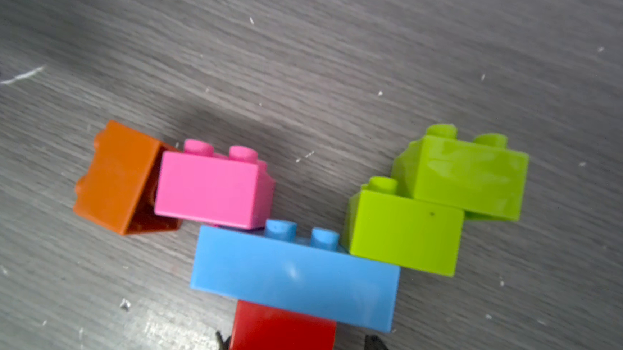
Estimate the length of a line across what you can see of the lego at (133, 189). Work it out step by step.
True size ≈ 3.1 cm
Edges: (115, 231), (156, 139)
Size in pixels = √((156 − 115)² + (231 − 139)²) = 101 px
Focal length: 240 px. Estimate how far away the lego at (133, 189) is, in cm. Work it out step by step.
Distance from the camera = focal length × true size / size in pixels = 240 × 3.1 / 101 = 7.4 cm
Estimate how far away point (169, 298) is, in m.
0.107
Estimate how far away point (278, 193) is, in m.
0.106
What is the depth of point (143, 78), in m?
0.112
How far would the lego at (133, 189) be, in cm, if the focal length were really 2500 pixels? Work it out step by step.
Distance from the camera = focal length × true size / size in pixels = 2500 × 3.1 / 101 = 76.7 cm
